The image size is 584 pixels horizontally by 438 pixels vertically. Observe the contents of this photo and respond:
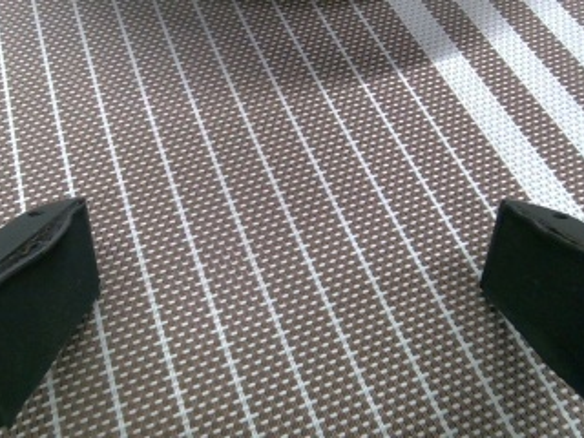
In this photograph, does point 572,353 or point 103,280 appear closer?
point 572,353

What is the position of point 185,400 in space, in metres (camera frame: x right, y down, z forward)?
(-0.023, 0.039, 0.084)

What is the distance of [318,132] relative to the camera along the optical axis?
4.51 inches

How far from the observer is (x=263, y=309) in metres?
0.093

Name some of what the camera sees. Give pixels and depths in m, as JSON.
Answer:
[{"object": "woven brown-and-white placemat", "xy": [261, 156], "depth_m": 0.110}]

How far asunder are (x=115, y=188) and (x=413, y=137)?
0.084 meters

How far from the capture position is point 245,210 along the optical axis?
10.3 cm

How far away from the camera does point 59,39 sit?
0.121 metres

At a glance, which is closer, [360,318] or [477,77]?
[360,318]

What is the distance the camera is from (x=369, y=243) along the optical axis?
102 mm

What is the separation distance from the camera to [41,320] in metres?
0.063

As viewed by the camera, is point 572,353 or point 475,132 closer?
point 572,353

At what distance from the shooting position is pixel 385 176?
110mm

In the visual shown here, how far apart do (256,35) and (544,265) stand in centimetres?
10.4

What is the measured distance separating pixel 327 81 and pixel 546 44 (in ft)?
0.249

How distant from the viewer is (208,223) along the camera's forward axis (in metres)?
0.101

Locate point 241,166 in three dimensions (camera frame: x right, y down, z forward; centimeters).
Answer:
(-1.4, -1.4, 10.8)
